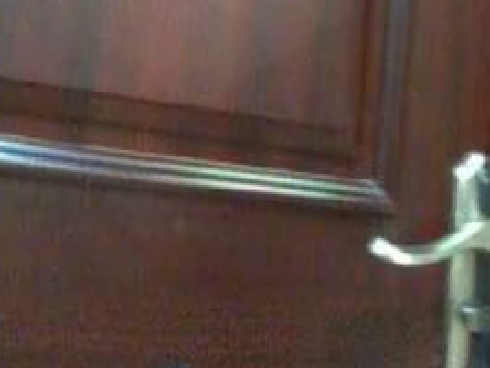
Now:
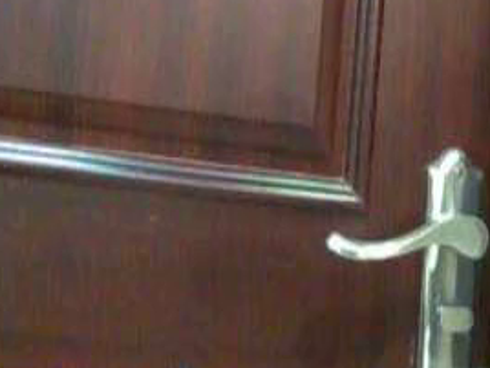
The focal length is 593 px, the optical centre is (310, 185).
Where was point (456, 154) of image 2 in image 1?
[479, 157]
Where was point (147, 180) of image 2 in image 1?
[168, 183]
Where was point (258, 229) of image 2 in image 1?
[285, 235]
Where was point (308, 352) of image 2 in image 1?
[333, 359]
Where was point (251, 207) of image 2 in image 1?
[277, 212]
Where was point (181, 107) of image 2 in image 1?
[205, 105]
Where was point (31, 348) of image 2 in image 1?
out of view
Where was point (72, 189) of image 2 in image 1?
[85, 193]
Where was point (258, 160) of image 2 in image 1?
[285, 162]
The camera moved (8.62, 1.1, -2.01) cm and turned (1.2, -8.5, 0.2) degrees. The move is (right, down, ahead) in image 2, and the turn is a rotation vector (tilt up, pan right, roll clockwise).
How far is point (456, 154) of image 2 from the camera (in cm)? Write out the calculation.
In image 1: (479, 157)
Lens distortion: small, but non-square pixels can throw off triangulation
Depth ≈ 46.4 cm
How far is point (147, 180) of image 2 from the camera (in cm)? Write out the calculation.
In image 1: (168, 183)
Lens distortion: small
Corrected for the turn = (168, 183) rotated by (-1.2, 8.5, -0.2) degrees = (258, 196)
Parallax in x = 258 − 147 = 111 px
Pixels from centre = 258 − 310 = -52 px
Depth = (focal length × move right − pixels from centre × move ahead) / parallax = (593 × 8.62 − (-52) × (-2.01)) / 111 = (5111.66 − 104.52) / 111 = 5007.14 / 111 = 45.1 cm
